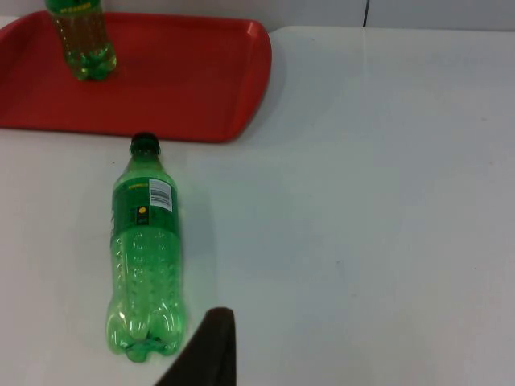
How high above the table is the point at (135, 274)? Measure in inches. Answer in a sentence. It's 2 in up.
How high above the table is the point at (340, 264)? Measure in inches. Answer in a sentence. It's 0 in up.
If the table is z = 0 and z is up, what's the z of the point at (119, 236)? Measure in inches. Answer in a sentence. Its height is 2 in.
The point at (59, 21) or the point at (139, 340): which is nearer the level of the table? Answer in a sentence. The point at (139, 340) is lower.
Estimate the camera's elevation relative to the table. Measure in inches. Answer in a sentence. The camera is at 15 in.
